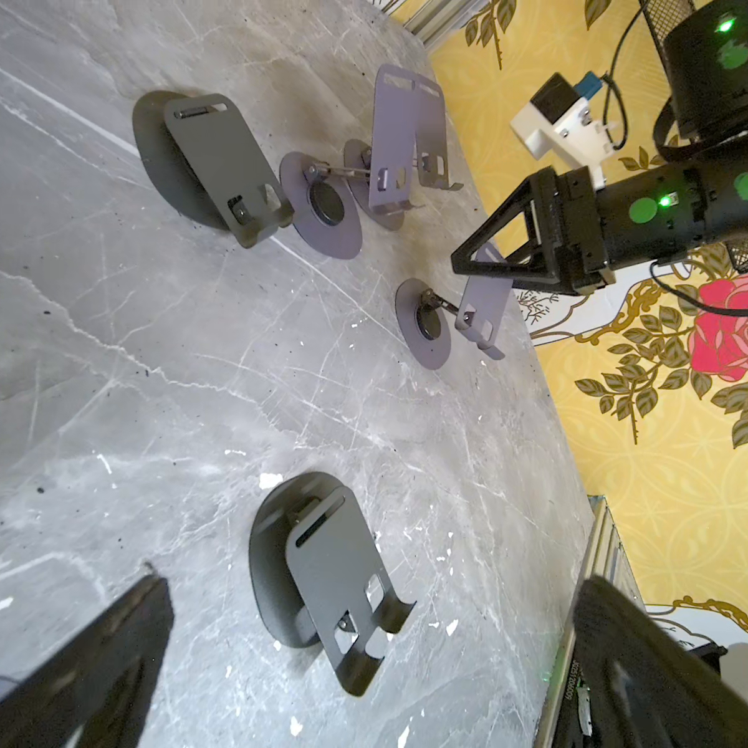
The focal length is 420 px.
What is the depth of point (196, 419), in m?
0.21
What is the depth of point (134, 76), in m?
0.24
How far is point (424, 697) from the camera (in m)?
0.28
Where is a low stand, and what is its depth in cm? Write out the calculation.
Position in the image: (320, 578)
Endpoints: (263, 622), (380, 557)
Span in the image = sqrt((380 - 263)^2 + (622 - 557)^2) = 134 px
True span ≈ 7.2 cm
Distance from the camera = focal length * true span / span in the image = 420 * 7.2 / 134 = 22.6 cm
